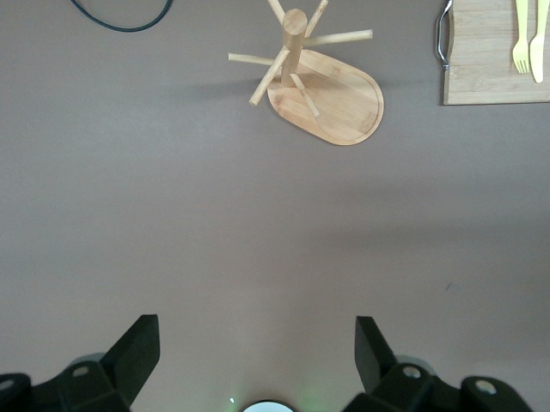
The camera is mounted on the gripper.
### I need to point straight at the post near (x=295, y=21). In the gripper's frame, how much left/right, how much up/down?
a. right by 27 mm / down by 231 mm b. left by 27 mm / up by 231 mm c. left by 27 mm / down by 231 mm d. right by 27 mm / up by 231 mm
d

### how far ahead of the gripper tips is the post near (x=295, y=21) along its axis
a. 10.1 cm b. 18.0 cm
b

